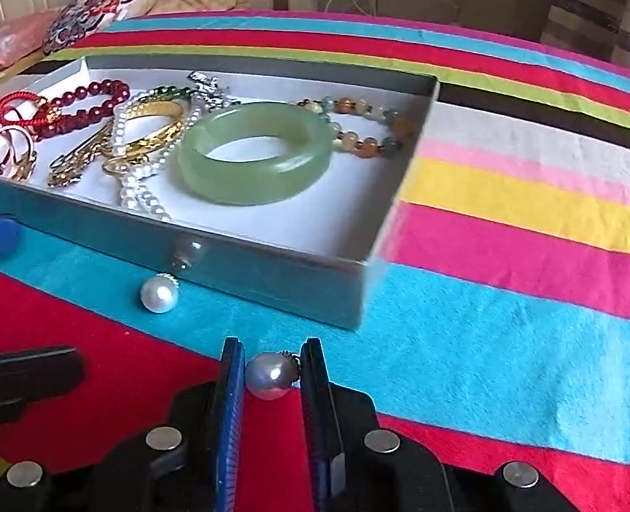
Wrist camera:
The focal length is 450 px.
Operator: Where in the image do you see the tray, and how far from the camera (in cm)?
Robot: (253, 266), 14.8 centimeters
Operator: Estimate the camera's range to the spot at (393, 493). Tell me briefly.
Robot: About 6.8 centimeters.
Operator: Is the spot at (299, 368) at a shallower depth than the spot at (526, 305)?
Robot: yes
